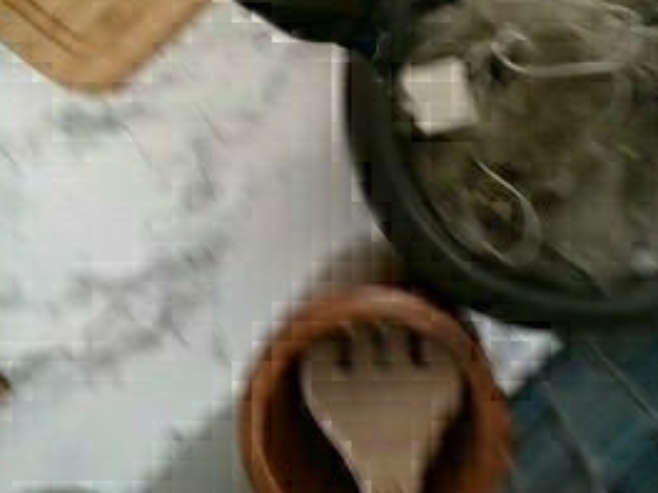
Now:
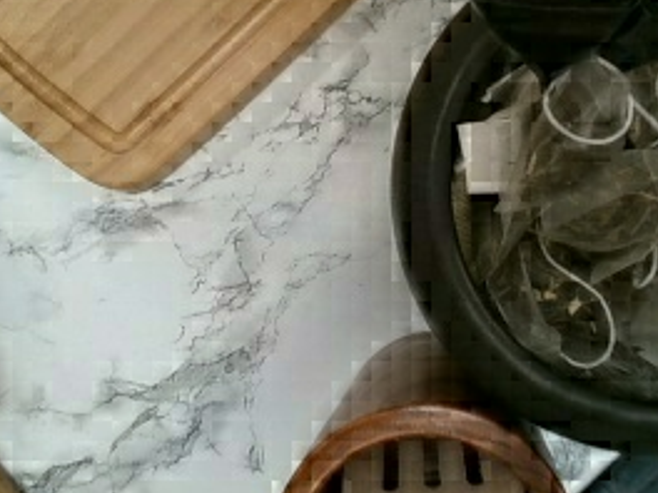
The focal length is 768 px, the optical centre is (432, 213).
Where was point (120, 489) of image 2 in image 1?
[92, 371]
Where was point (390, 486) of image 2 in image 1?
[339, 363]
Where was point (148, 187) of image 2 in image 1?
[108, 88]
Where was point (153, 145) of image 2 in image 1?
[113, 46]
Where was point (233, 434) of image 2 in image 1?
[197, 326]
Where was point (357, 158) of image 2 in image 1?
[311, 73]
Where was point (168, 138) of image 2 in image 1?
[127, 39]
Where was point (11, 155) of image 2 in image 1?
out of view
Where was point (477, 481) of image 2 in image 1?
[416, 359]
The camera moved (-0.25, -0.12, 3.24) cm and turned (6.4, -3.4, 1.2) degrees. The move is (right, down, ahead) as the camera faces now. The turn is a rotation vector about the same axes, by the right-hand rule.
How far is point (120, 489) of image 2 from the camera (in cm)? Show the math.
In image 1: (92, 371)
Lens distortion: small
Corrected for the turn = (92, 371) rotated by (-6.4, 3.4, -1.2) degrees = (140, 465)
Shift in y = 465 - 489 = -24 px
Pixels from centre = 465 - 213 = 252 px
Depth = (focal length * move down - pixels from centre * move ahead) / shift = (768 * (-0.12) - 252 * 3.24) / (-24) = (-92.16 - 816.48) / (-24) = -908.64 / (-24) = 37.9 cm
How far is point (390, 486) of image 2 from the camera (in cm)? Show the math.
In image 1: (339, 363)
Lens distortion: small
Corrected for the turn = (339, 363) rotated by (-6.4, 3.4, -1.2) degrees = (387, 455)
Shift in y = 455 - 486 = -31 px
Pixels from centre = 455 - 213 = 242 px
Depth = (focal length * move down - pixels from centre * move ahead) / shift = (768 * (-0.12) - 242 * 3.24) / (-31) = (-92.16 - 784.08) / (-31) = -876.24 / (-31) = 28.3 cm
